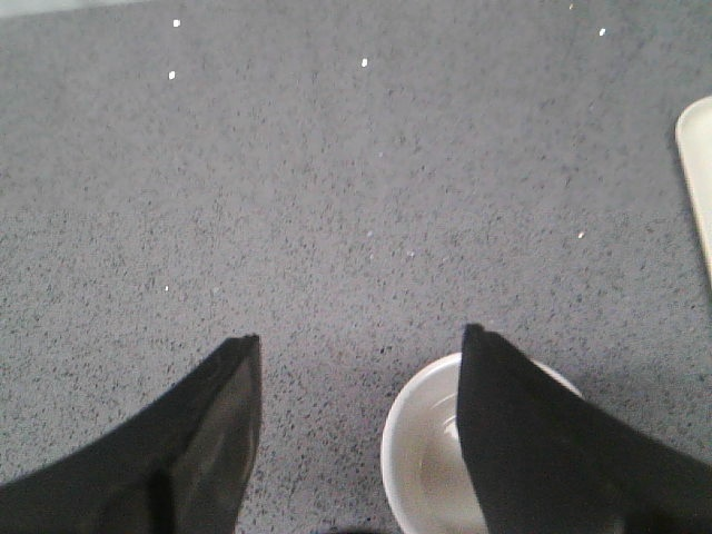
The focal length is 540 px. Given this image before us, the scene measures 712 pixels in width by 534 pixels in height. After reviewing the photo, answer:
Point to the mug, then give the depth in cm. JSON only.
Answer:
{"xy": [428, 445], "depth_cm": 32.1}

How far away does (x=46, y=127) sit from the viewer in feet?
1.724

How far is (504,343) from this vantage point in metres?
0.110

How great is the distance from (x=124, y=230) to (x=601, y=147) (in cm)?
37.3

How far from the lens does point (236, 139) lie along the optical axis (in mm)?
471

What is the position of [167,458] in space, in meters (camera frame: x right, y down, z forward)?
(-0.025, 0.028, 0.072)

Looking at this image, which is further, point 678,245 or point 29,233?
point 29,233

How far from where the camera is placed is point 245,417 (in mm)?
103

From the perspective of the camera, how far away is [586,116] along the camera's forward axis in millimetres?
413

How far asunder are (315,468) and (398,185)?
0.207m

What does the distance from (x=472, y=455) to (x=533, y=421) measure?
29mm

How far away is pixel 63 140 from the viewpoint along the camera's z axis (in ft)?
1.676

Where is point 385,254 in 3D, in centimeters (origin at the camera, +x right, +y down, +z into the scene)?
(2.0, 0.9, 38.9)

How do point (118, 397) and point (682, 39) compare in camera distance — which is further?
point (682, 39)

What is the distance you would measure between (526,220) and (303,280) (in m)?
0.163

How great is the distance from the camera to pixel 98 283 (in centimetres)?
42.4

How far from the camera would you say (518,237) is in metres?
0.375

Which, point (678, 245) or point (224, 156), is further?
point (224, 156)
